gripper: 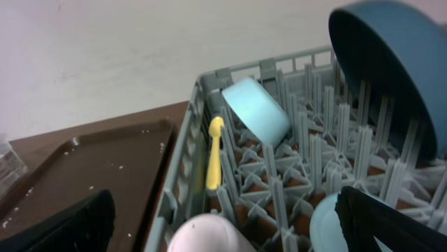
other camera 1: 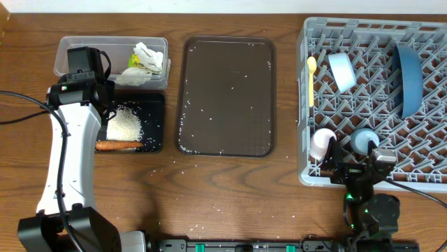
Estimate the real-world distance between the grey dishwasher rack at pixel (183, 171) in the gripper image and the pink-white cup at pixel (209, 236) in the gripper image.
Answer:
My estimate is 0.111 m.
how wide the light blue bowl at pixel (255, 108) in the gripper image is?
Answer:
My estimate is 0.053 m.
